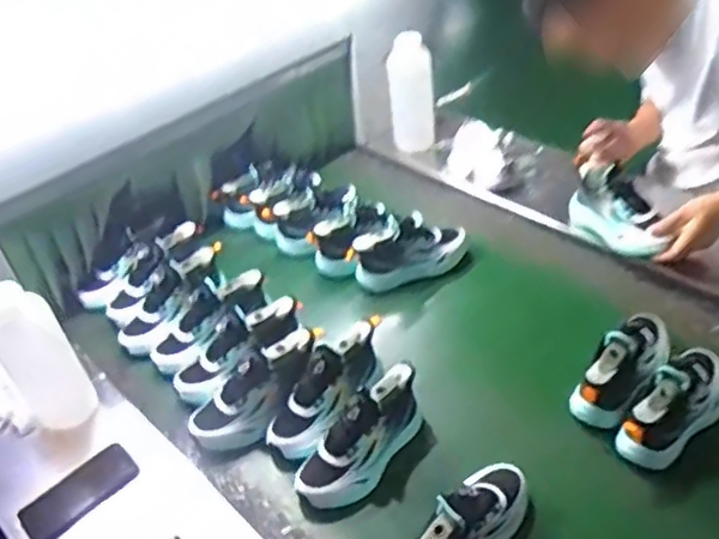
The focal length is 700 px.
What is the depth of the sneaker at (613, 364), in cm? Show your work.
Edge pixels: (658, 317), (579, 422)
Actual span parallel to the image plane: about 18.8 cm
Apparent span = sqrt((658 - 579)^2 + (422 - 317)^2) = 131 px
Distance = focal length * actual span / apparent span = 700 * 18.8 / 131 = 100.5 cm
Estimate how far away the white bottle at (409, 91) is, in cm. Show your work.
Edge pixels: (405, 31), (415, 153)
Actual span parallel to the image plane: about 26.1 cm
Apparent span = sqrt((415 - 405)^2 + (153 - 31)^2) = 122 px
Distance = focal length * actual span / apparent span = 700 * 26.1 / 122 = 149.8 cm
